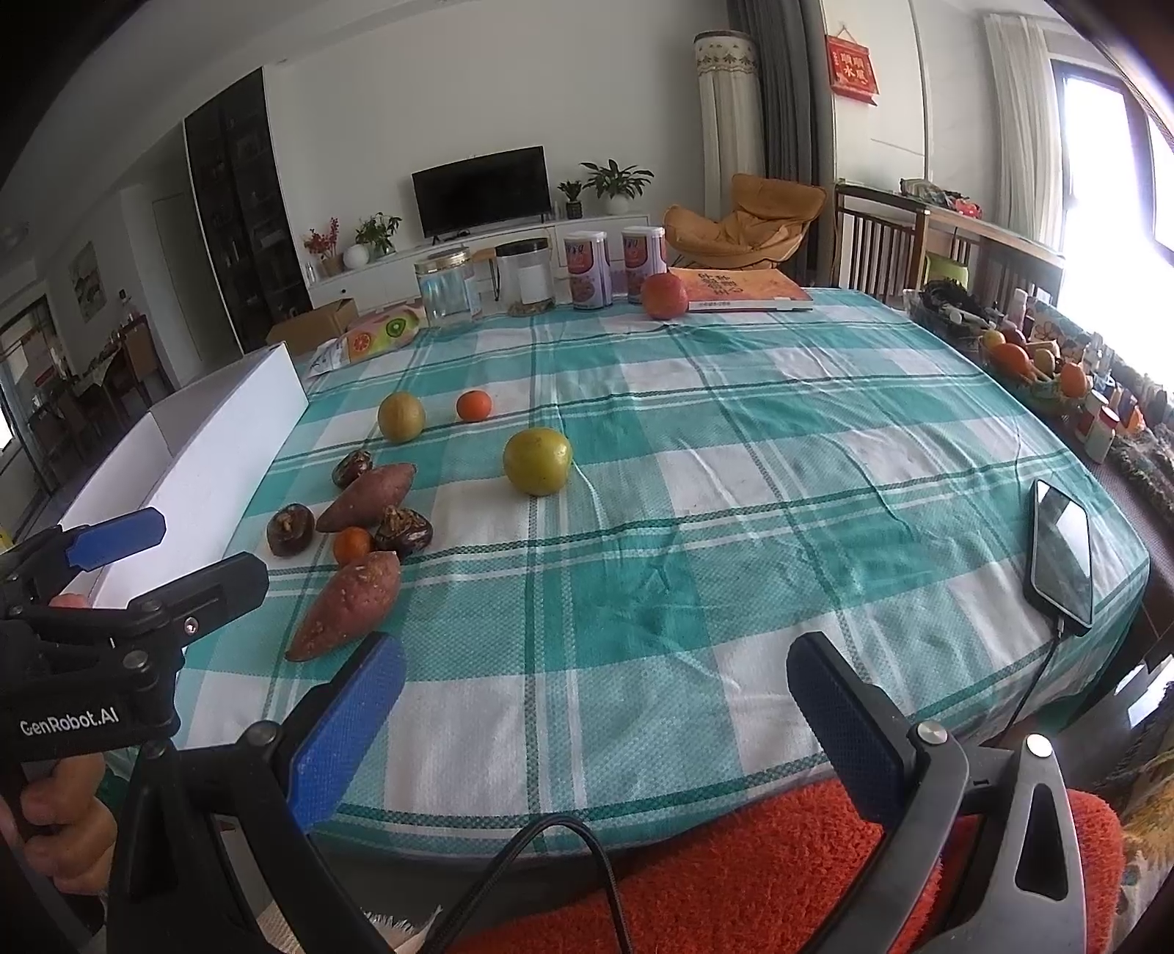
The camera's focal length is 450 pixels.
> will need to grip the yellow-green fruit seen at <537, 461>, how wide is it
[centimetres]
5.0 cm
